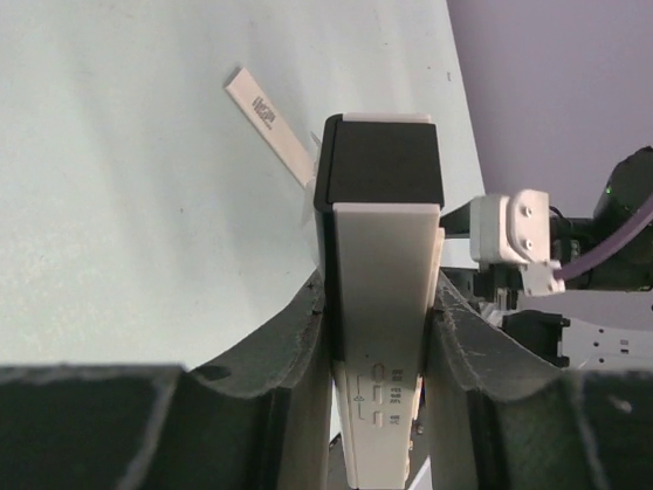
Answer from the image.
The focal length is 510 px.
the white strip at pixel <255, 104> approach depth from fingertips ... 9.9 inches.
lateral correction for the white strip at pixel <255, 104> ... Left.
